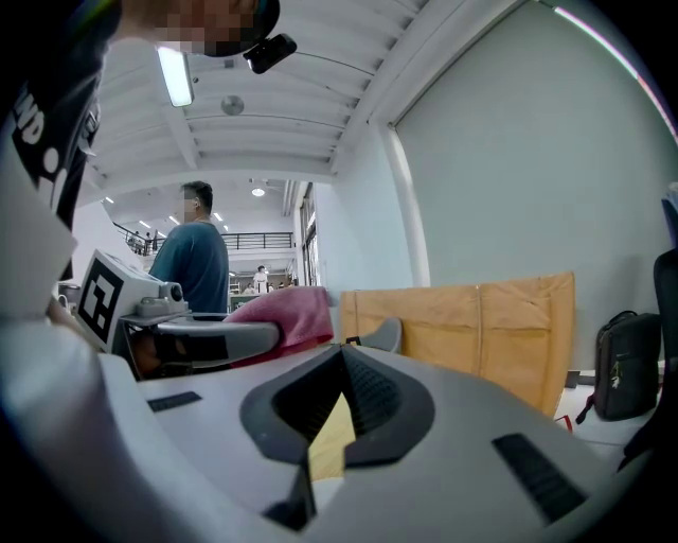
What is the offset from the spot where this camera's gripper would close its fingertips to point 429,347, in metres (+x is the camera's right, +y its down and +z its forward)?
(0.558, 0.448, 0.735)

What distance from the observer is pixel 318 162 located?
221.2 cm

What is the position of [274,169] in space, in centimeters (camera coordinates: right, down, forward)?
(-91.5, -135.8, 193.2)

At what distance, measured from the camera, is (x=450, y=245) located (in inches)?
37.29

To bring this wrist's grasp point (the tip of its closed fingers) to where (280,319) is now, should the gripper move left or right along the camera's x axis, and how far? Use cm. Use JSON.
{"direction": "left", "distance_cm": 4.8}

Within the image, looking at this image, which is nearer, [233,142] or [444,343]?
[444,343]

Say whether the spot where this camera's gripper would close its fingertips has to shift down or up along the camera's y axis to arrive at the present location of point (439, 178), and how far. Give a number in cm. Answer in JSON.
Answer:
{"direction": "up", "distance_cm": 69.8}

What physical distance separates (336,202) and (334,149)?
80.7cm

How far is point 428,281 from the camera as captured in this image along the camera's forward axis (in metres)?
1.076

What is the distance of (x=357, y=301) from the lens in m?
1.692

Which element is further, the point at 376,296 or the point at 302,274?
the point at 302,274

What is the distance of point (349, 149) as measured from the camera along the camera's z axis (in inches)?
72.07

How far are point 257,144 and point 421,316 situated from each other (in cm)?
267.6

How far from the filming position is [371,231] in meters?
1.523

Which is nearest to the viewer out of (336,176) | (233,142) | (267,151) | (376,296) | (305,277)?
(376,296)

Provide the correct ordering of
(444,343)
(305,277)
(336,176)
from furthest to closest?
(305,277) > (336,176) > (444,343)

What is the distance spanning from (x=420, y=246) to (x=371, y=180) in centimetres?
85.5

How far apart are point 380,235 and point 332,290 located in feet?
5.020

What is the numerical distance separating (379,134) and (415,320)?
5.540ft

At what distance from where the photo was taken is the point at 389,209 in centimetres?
126.3

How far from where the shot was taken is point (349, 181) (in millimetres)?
1920

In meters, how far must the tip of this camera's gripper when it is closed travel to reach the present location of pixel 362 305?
1.547

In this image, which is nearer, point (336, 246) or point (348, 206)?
point (348, 206)

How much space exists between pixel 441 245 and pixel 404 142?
3.471 feet

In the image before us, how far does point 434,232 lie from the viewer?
1.057m

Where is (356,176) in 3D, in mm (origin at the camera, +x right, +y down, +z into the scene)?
(194, -1066, 1740)

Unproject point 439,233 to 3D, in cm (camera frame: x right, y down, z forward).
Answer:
(71.3, -23.2, 102.6)
